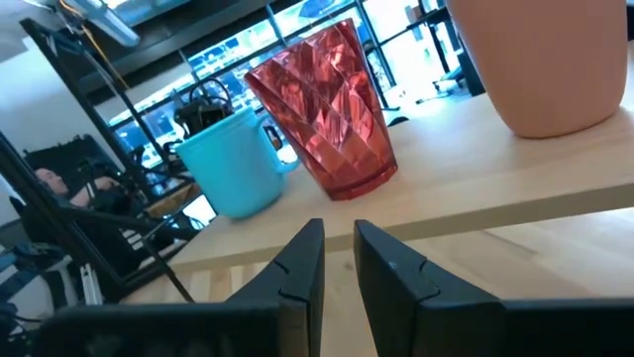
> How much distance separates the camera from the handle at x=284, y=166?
Approx. 0.318 meters
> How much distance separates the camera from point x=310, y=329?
Approx. 0.065 meters
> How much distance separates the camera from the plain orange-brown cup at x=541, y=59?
Approx. 0.160 meters
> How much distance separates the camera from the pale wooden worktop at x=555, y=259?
Approx. 0.280 meters
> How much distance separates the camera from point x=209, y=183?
Approx. 0.299 meters
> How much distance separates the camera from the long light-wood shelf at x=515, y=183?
Approx. 0.157 meters
